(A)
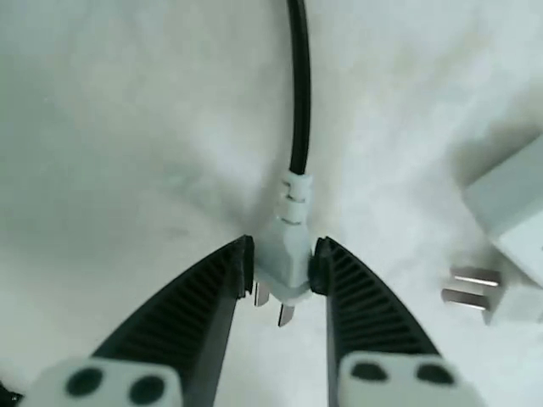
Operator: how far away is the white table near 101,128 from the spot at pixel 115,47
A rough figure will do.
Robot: My estimate is 1 inch.
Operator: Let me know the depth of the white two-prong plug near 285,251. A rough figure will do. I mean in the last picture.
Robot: The white two-prong plug near 285,251 sits about 5 inches away.
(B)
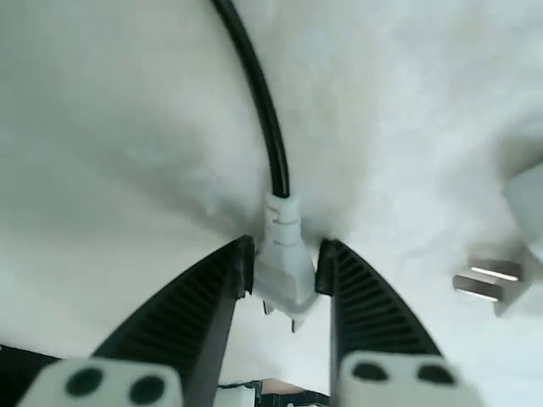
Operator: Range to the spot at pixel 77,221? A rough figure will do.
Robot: Approximately 4 inches.
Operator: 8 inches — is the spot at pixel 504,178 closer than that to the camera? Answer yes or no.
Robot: yes
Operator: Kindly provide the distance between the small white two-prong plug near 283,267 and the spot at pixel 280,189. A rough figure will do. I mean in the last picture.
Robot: Just about 1 inch.
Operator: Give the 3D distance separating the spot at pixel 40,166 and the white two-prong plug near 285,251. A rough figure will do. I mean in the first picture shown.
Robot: roughly 3 inches
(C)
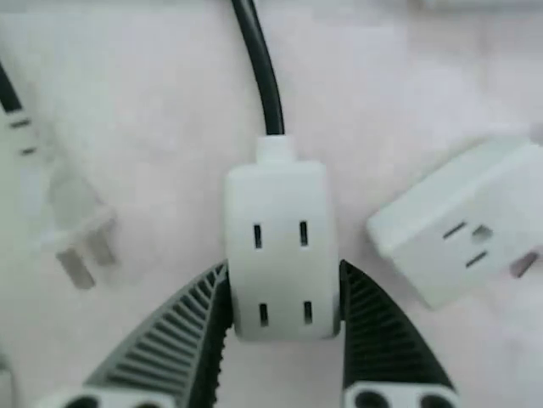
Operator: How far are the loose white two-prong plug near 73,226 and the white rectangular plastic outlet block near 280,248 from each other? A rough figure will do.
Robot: The distance is about 3 inches.
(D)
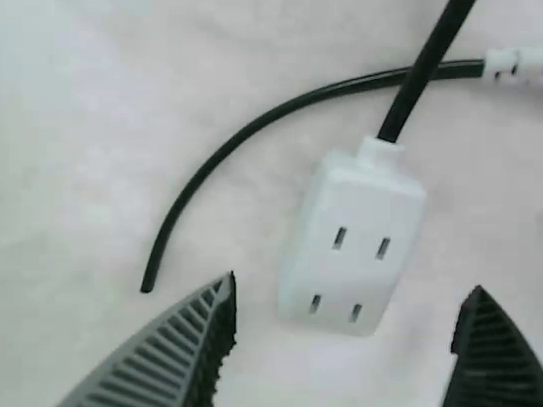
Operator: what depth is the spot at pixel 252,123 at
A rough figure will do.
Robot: I'd estimate 5 inches.
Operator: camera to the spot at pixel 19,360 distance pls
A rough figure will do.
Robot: The camera is 7 inches from the spot at pixel 19,360.
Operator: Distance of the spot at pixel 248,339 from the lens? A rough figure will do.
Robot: 6 inches.
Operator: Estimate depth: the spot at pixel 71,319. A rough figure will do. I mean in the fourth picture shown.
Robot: The spot at pixel 71,319 sits about 6 inches away.
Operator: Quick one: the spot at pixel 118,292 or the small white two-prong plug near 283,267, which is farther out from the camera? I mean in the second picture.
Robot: My answer is the spot at pixel 118,292.
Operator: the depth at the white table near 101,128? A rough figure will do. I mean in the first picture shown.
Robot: I'd estimate 4 inches.
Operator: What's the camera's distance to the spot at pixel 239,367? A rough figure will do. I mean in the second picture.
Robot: Around 8 inches.
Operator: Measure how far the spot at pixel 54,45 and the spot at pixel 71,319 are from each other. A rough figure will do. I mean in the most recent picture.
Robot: Around 4 inches.
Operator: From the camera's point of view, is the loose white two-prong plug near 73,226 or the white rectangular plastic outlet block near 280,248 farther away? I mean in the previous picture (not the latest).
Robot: That's the loose white two-prong plug.
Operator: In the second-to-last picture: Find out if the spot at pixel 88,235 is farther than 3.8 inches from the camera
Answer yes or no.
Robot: yes
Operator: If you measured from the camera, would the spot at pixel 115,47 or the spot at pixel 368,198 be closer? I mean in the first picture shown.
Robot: It looks like the spot at pixel 115,47 is nearer.
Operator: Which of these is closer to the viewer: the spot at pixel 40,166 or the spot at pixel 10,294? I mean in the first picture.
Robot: The spot at pixel 40,166 is closer.
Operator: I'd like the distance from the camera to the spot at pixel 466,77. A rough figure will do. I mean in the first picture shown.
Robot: Around 4 inches.
